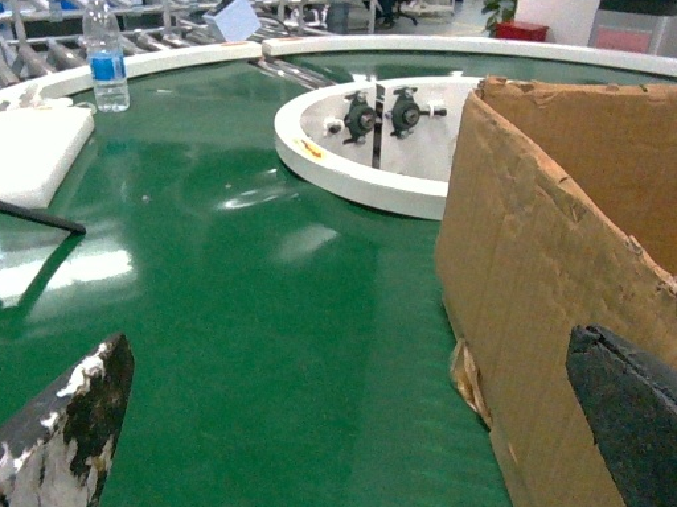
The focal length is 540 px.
From the fingertips, the distance to the green conveyor at (230, 295) comes to 42.1 centimeters.
